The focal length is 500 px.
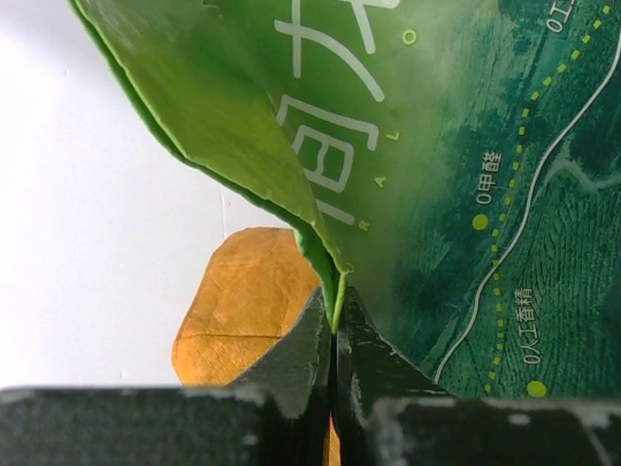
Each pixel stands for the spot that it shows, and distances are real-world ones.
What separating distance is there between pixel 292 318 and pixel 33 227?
1.219 feet

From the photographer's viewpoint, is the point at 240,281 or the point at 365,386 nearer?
the point at 365,386

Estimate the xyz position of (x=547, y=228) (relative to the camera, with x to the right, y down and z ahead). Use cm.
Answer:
(8.1, -0.2, 16.3)

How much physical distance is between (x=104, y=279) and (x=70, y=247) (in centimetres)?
4.8

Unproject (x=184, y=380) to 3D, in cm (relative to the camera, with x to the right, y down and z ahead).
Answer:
(-7.0, 8.3, 28.4)

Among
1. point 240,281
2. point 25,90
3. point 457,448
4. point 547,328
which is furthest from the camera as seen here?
point 25,90

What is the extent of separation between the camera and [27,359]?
0.51m

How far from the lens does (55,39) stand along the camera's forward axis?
1.842ft

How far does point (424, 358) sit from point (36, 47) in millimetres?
571

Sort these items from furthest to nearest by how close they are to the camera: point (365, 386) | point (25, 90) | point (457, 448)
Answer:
point (25, 90)
point (365, 386)
point (457, 448)

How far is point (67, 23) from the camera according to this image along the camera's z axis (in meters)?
0.56

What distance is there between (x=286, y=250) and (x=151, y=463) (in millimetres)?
309

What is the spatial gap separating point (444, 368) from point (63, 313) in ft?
1.51

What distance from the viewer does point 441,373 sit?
0.17 meters

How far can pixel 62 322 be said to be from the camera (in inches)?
20.31

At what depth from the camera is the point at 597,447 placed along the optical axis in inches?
1.20

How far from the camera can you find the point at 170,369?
510 mm

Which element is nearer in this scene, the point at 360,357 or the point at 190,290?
the point at 360,357

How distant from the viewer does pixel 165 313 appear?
0.52 m

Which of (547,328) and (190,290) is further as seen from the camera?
(190,290)

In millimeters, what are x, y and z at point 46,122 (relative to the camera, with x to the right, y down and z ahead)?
(-283, -119, 553)

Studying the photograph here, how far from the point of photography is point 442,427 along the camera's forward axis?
0.03 m
